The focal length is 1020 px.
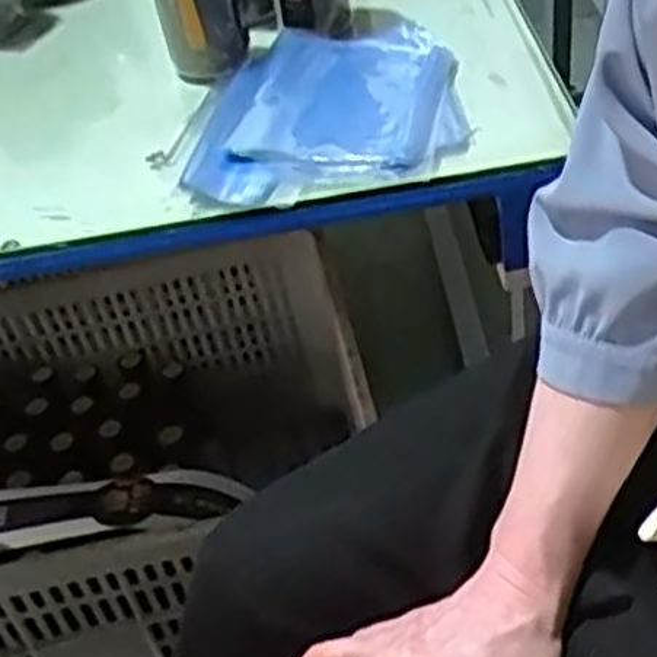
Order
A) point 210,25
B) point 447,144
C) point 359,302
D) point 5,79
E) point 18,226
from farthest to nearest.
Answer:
point 359,302 → point 18,226 → point 5,79 → point 210,25 → point 447,144

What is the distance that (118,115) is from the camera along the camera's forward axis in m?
1.025

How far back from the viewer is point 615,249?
487 millimetres

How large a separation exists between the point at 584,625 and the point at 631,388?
0.119 meters

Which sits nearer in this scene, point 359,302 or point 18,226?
point 18,226

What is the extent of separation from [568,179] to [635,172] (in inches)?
1.31

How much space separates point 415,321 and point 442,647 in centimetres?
84.2

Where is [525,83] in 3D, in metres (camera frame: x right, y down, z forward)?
(0.144, -0.179, 0.734)

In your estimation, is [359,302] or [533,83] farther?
[359,302]

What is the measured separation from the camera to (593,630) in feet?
1.622

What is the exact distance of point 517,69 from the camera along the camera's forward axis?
2.442 feet

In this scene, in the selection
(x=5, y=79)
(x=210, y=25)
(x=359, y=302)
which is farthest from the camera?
(x=359, y=302)

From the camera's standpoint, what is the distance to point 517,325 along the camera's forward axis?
2.580ft

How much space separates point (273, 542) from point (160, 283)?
2.182ft

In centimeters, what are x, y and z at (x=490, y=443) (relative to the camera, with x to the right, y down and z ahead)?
(8.9, 6.3, 55.7)

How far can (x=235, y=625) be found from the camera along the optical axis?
55.1 cm

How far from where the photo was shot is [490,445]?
0.556m

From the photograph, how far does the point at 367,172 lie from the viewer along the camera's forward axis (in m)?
0.669

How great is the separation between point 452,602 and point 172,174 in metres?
0.350

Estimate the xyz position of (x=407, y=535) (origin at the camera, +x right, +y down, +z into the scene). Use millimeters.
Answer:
(43, 112, 554)

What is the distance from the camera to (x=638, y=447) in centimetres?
51.8

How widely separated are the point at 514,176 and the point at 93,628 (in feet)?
1.864

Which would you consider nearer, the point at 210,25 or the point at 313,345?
the point at 210,25
